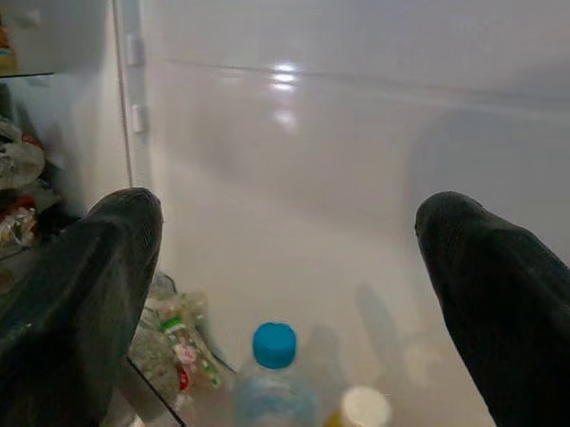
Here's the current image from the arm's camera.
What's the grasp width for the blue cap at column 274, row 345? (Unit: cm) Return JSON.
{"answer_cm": 3.0}
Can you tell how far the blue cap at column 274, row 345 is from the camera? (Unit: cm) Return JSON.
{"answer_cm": 26.2}
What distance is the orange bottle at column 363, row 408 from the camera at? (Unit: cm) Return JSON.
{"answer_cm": 23.8}
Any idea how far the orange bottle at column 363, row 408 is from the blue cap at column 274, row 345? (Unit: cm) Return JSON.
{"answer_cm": 6.4}
